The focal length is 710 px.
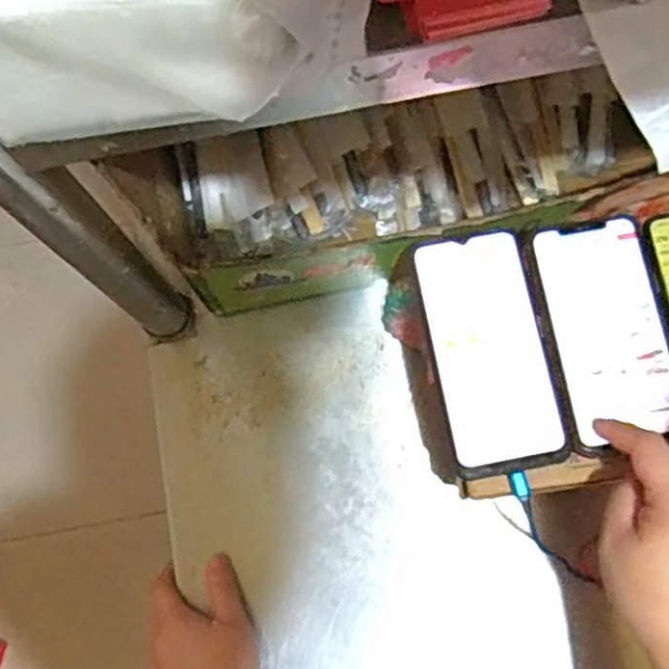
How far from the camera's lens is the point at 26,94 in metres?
0.275

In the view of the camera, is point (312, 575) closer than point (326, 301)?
Yes

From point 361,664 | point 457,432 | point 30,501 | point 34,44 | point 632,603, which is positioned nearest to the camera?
point 34,44

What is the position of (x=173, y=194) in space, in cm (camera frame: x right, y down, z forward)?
(-12.0, -10.4, 54.2)

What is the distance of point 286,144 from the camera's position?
1.784 feet

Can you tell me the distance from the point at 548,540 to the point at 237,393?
0.264 meters

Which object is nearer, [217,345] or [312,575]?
[312,575]

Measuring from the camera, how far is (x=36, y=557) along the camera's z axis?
1.309 meters

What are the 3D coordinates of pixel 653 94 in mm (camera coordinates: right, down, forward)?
(125, -93, 280)

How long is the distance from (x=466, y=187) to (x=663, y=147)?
0.306 m

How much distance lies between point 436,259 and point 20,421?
1117 millimetres

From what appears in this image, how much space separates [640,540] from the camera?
0.374 metres

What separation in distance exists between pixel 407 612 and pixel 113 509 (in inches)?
37.83

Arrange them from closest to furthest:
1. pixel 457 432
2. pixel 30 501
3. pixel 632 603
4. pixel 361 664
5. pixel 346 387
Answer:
pixel 632 603 < pixel 457 432 < pixel 361 664 < pixel 346 387 < pixel 30 501

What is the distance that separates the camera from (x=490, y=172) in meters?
0.576

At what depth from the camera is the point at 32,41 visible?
9.75 inches

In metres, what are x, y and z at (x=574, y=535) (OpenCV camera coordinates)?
(0.173, 0.145, 0.498)

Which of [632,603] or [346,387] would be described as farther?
[346,387]

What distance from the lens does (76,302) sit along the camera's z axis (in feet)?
4.465

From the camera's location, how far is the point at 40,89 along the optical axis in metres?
0.272

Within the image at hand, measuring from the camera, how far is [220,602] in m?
0.505

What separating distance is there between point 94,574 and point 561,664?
3.442ft

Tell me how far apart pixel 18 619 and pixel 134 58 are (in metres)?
1.296
